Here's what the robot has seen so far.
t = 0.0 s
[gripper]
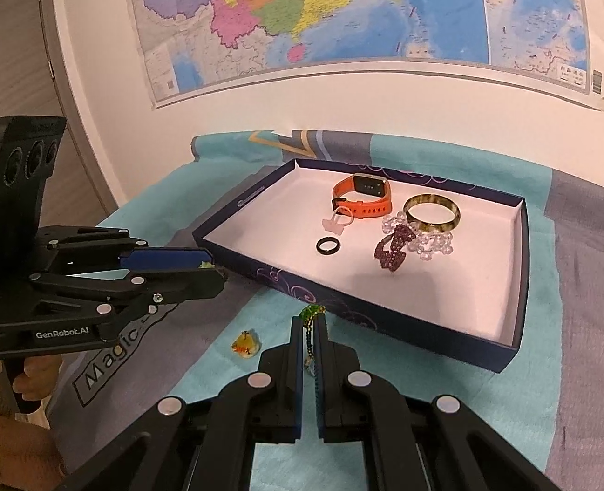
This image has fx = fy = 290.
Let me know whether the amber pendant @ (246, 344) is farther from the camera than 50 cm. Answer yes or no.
No.
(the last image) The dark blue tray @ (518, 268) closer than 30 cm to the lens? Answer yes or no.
Yes.
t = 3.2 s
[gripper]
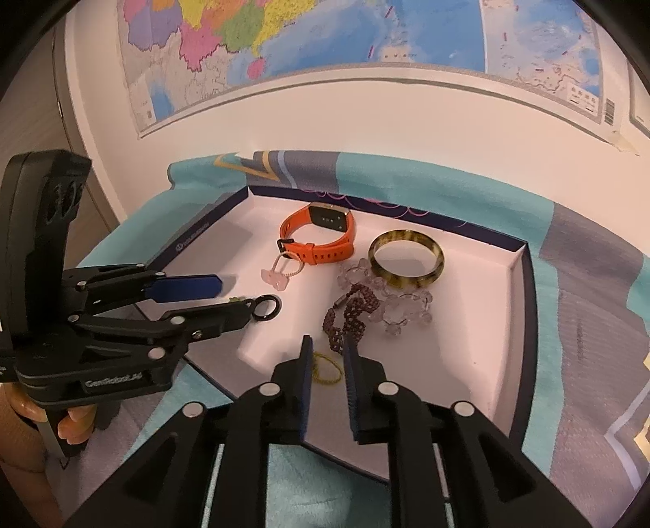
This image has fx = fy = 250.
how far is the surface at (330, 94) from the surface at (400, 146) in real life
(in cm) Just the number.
10.4
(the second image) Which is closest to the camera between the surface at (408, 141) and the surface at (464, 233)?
surface at (464, 233)
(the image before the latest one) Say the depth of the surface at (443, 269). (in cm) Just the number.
22.1
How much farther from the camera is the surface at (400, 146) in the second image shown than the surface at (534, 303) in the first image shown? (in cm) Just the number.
7.0
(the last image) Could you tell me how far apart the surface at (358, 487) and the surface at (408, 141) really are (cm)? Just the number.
30.2
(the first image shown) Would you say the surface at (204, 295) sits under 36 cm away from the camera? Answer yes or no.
Yes.
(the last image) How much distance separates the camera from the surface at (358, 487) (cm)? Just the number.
9.4
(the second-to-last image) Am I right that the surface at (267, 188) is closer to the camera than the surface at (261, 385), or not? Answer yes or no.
No.
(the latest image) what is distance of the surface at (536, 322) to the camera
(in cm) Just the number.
10.7
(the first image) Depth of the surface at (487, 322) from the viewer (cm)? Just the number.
17.2
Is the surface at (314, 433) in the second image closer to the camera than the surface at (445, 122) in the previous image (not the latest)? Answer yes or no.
Yes.
